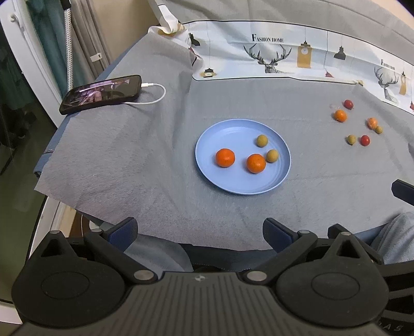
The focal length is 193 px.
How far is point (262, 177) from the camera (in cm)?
36.9
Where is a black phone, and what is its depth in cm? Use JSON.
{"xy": [102, 93], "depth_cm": 29.4}
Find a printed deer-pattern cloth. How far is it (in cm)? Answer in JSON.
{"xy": [285, 57], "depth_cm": 59.9}
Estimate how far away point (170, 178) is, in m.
0.335
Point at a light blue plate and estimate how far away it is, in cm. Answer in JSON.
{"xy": [233, 184], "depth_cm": 36.4}
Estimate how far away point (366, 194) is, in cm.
32.4
